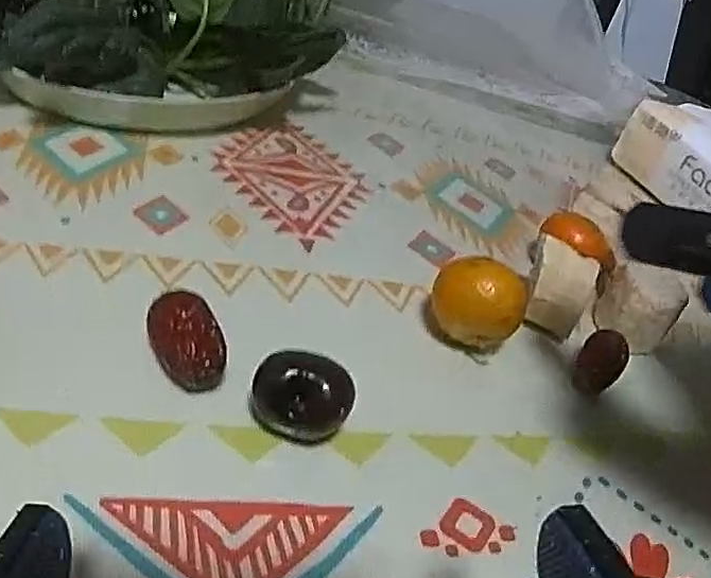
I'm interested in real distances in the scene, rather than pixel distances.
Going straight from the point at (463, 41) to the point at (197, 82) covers 0.208 m.
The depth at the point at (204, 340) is 0.180 m.
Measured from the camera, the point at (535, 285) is 0.247 m away.
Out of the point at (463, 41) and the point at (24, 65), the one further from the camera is the point at (463, 41).
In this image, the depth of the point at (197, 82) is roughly 0.312 m.
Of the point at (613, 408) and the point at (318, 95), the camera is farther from the point at (318, 95).
